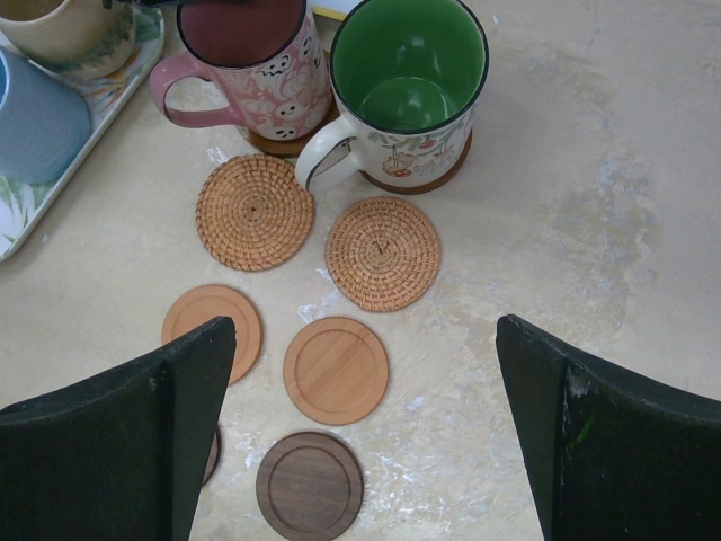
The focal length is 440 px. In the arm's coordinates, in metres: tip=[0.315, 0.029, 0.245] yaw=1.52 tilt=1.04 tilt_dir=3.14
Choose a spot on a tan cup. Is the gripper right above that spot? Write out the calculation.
Tan cup: at (76, 38)
Where the gripper would land: (388, 334)
Gap right in the picture ≈ -0.247 m
Gap up in the picture ≈ 0.236 m
Picture right, in the arm's axes = (cos(yaw), sin(yaw)) = (cos(1.52), sin(1.52)) = (0.051, 0.999)
Picture up, in the arm's axes = (-sin(yaw), cos(yaw)) = (-0.999, 0.051)
Move = gap right · picture right + gap up · picture up = -0.247 · (0.051, 0.999) + 0.236 · (-0.999, 0.051) = (-0.248, -0.235) m
Target = tip + move = (0.315, 0.029) + (-0.248, -0.235) = (0.067, -0.206) m
Length of the move = √((-0.248)² + (-0.235)²) = 0.342 m
Lined up (within 0.02 m)? 0.342 ≥ 0.02, so no
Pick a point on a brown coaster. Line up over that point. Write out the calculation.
Brown coaster: at (254, 213)
Where the gripper would land: (388, 334)
Gap right in the picture ≈ -0.119 m
Gap up in the picture ≈ 0.107 m
Picture right, in the arm's axes = (cos(yaw), sin(yaw)) = (cos(1.52), sin(1.52)) = (0.051, 0.999)
Picture up, in the arm's axes = (-sin(yaw), cos(yaw)) = (-0.999, 0.051)
Move = gap right · picture right + gap up · picture up = -0.119 · (0.051, 0.999) + 0.107 · (-0.999, 0.051) = (-0.113, -0.113) m
Target = tip + move = (0.315, 0.029) + (-0.113, -0.113) = (0.202, -0.084) m
Length of the move = √((-0.113)² + (-0.113)²) = 0.160 m
Already lined up (within 0.02 m)? 0.160 ≥ 0.02, so no
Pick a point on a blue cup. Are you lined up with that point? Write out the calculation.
Blue cup: at (46, 124)
Where the gripper would land: (388, 334)
Gap right in the picture ≈ -0.283 m
Gap up in the picture ≈ 0.174 m
Picture right, in the arm's axes = (cos(yaw), sin(yaw)) = (cos(1.52), sin(1.52)) = (0.051, 0.999)
Picture up, in the arm's axes = (-sin(yaw), cos(yaw)) = (-0.999, 0.051)
Move = gap right · picture right + gap up · picture up = -0.283 · (0.051, 0.999) + 0.174 · (-0.999, 0.051) = (-0.188, -0.274) m
Target = tip + move = (0.315, 0.029) + (-0.188, -0.274) = (0.127, -0.245) m
Length of the move = √((-0.188)² + (-0.274)²) = 0.332 m
Lined up (within 0.02 m)? 0.332 ≥ 0.02, so no
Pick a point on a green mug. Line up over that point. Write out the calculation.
Green mug: at (409, 59)
Where the gripper would land: (388, 334)
Gap right in the picture ≈ 0.020 m
Gap up in the picture ≈ 0.213 m
Picture right, in the arm's axes = (cos(yaw), sin(yaw)) = (cos(1.52), sin(1.52)) = (0.051, 0.999)
Picture up, in the arm's axes = (-sin(yaw), cos(yaw)) = (-0.999, 0.051)
Move = gap right · picture right + gap up · picture up = 0.020 · (0.051, 0.999) + 0.213 · (-0.999, 0.051) = (-0.212, 0.031) m
Target = tip + move = (0.315, 0.029) + (-0.212, 0.031) = (0.103, 0.060) m
Length of the move = √((-0.212)² + 0.031²) = 0.214 m
Already lined up (within 0.02 m)? 0.214 ≥ 0.02, so no
